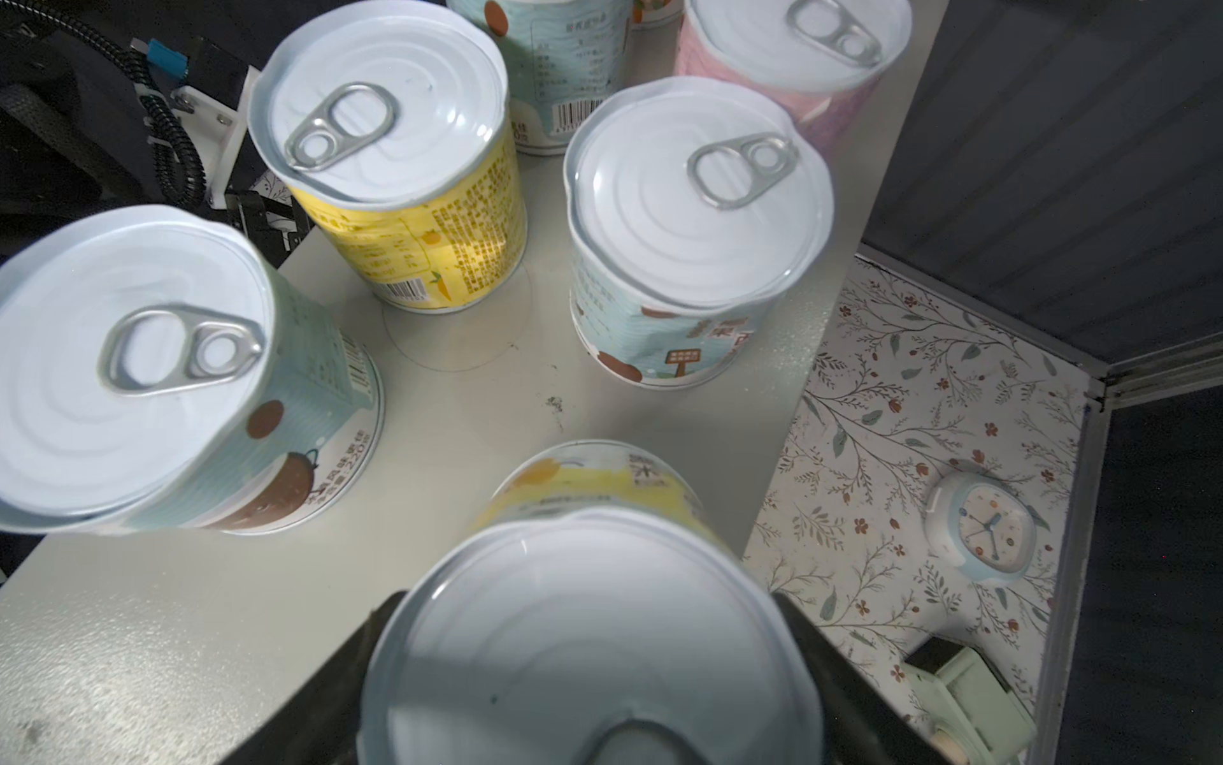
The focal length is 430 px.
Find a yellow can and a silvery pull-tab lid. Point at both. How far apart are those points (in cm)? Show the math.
Yellow can: pixel (379, 97), depth ≈ 12.7 cm
Silvery pull-tab lid: pixel (223, 341), depth ≈ 10.1 cm
Difference across the image ≈ 7.4 cm
Depth difference = 12.7 - 10.1 = 2.6 cm
Distance = √(difference across the image² + depth difference²) = √(7.4² + 2.6²) = 7.8 cm
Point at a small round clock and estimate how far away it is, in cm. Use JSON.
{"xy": [978, 521], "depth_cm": 46.7}
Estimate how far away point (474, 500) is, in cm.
15.2
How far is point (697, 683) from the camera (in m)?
0.072
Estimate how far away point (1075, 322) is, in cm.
56.2
